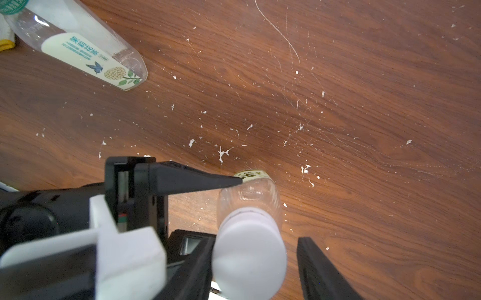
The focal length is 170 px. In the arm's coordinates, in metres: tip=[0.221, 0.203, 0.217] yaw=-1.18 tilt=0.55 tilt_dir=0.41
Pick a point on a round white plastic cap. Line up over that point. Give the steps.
Round white plastic cap: at (249, 260)
Going straight down, the gripper lands at: (249, 246)
Gap right in the picture ≈ 0.000 m
Gap up in the picture ≈ -0.002 m
Picture right, in the arm's axes = (cos(yaw), sin(yaw)) = (cos(-1.18), sin(-1.18)) = (0.381, -0.925)
Picture up, in the arm's axes = (-sin(yaw), cos(yaw)) = (0.925, 0.381)
Move = gap right × picture right + gap up × picture up = 0.000 × (0.381, -0.925) + (-0.002) × (0.925, 0.381) = (-0.002, -0.001) m
Goal = tip + move = (0.221, 0.203) + (-0.002, -0.001) = (0.219, 0.202) m
Length of the move = √((-0.002)² + (-0.001)²) = 0.002 m
Already lined up (within 0.02 m)? 0.002 < 0.02, so yes
